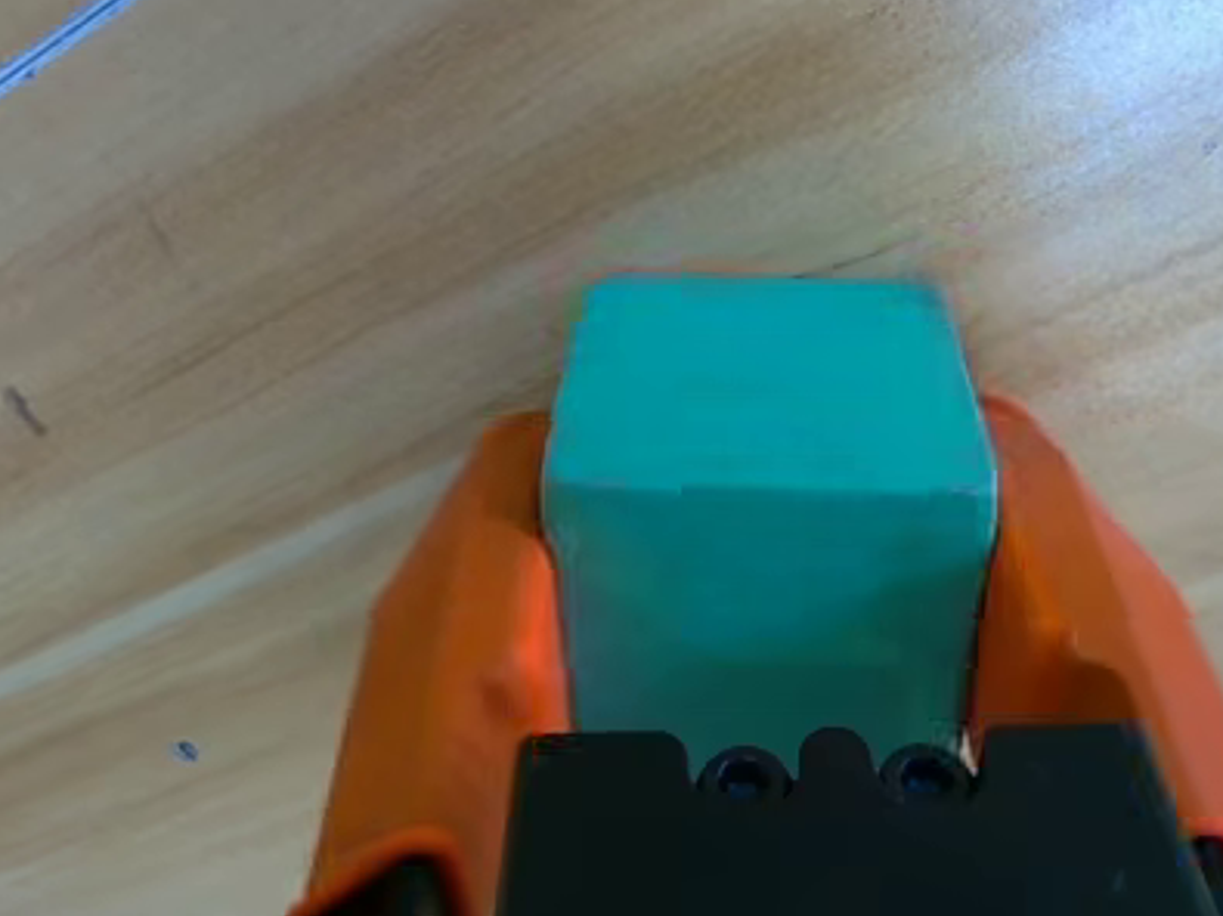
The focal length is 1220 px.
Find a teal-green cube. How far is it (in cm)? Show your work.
Location: (766, 465)
Opposite edges: (546, 521), (995, 521)
Size in the image = 995 - 546 = 449 px
Actual size ~ 4.0 cm
Distance = focal length * actual size / size in the image = 1220 * 4.0 / 449 = 10.9 cm
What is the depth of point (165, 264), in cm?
14.6
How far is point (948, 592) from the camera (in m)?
0.113
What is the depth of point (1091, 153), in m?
0.130
